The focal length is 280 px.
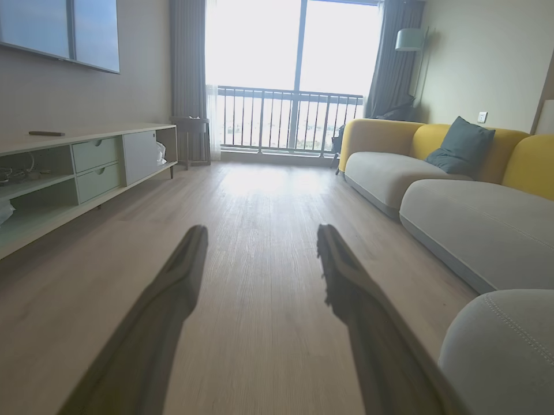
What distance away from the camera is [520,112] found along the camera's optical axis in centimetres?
177.4

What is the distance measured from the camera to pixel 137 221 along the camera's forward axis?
1.542 m

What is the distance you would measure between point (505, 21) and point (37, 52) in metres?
2.842

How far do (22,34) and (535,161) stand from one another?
8.100 feet

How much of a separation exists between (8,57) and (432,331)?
6.487 ft

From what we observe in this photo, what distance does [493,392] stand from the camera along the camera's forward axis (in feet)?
1.633

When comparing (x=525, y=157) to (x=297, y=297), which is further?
(x=525, y=157)

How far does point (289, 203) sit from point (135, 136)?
1083mm

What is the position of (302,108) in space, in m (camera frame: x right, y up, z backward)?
(0.308, 1.209, -3.405)

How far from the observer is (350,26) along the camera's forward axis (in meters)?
3.100

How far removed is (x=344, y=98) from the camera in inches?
132.61

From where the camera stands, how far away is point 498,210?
1089 mm

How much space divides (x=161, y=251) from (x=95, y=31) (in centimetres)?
140.3

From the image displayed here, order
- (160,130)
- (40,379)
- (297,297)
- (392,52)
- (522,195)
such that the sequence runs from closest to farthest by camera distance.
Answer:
(40,379) → (297,297) → (522,195) → (160,130) → (392,52)

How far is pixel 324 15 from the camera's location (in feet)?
10.047

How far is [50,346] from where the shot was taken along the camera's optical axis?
0.735 meters

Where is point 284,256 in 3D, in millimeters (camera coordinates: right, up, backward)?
(34, -224, -1297)

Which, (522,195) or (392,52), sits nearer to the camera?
(522,195)

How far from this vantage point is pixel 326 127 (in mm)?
3484

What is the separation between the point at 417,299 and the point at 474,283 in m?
0.238

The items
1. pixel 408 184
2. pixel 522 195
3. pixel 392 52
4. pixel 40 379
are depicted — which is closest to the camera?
pixel 40 379

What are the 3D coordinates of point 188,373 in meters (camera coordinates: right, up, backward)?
(-0.220, -0.415, -0.705)

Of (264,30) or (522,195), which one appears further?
(264,30)
